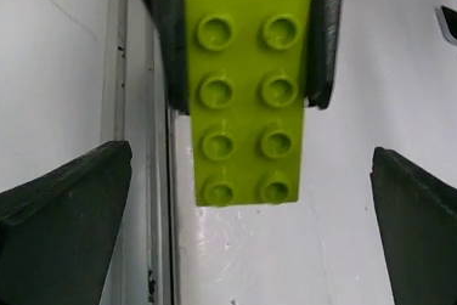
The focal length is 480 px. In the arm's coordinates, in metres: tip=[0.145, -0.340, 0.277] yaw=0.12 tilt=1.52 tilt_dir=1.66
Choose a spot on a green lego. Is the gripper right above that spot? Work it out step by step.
Green lego: pixel (247, 27)
Spot straight below the gripper: (247, 157)
Error right in the picture ≈ -0.020 m
Error up in the picture ≈ 0.013 m
Picture right, in the arm's axes = (cos(yaw), sin(yaw)) = (cos(0.12), sin(0.12)) = (0.993, 0.120)
Picture up, in the arm's axes = (-sin(yaw), cos(yaw)) = (-0.120, 0.993)
Move = error right · picture right + error up · picture up = -0.020 · (0.993, 0.120) + 0.013 · (-0.120, 0.993) = (-0.021, 0.011) m
New position = tip + move = (0.145, -0.340) + (-0.021, 0.011) = (0.124, -0.329) m
Distance to move = √((-0.021)² + 0.011²) = 0.024 m
Lined up (within 0.02 m)? 0.024 ≥ 0.02, so no
